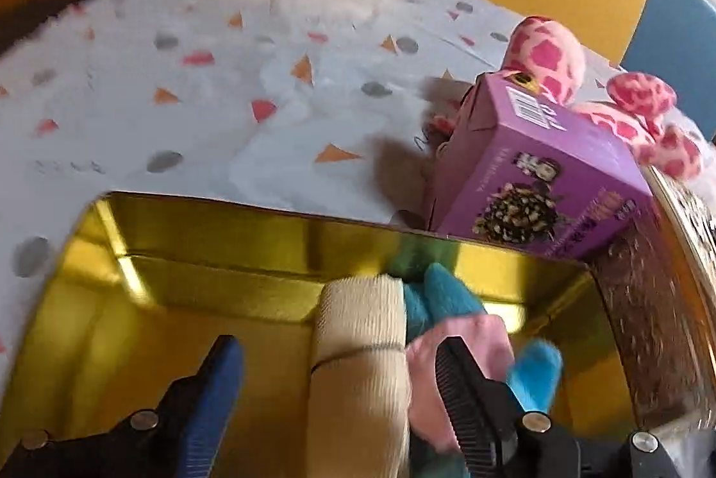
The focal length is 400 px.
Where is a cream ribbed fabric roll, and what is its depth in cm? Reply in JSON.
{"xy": [358, 426], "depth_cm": 14.4}
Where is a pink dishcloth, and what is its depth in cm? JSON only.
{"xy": [486, 336], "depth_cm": 15.9}
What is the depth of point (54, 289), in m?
0.14
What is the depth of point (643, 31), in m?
0.61
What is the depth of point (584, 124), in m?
0.20
